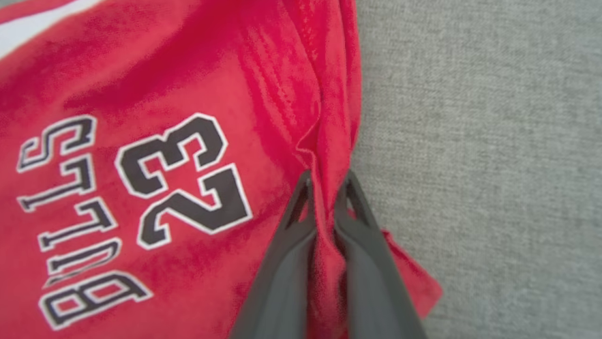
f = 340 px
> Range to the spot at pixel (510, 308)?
Looks like 90 mm.
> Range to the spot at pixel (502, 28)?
Looks like 112 mm.
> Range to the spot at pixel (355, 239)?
Looks like 75 mm.
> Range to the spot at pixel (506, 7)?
Looks like 115 mm.
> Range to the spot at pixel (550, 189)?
Looks like 96 mm.
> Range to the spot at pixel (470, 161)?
Looks like 102 mm.
